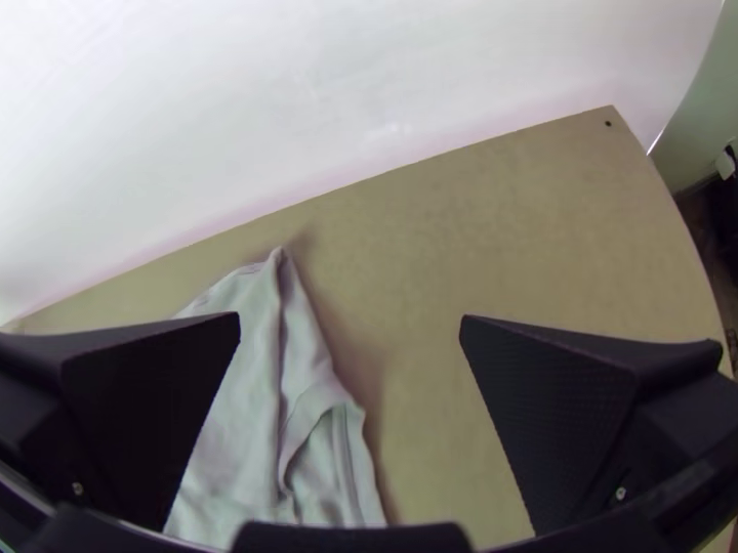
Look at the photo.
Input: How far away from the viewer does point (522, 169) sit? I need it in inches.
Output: 10.0
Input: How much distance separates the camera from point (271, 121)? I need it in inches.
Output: 9.4
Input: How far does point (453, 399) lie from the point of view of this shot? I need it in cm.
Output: 22.3
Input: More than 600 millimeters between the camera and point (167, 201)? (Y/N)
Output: N.
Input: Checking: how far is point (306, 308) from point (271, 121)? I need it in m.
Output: 0.146
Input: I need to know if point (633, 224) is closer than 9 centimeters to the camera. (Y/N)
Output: N.
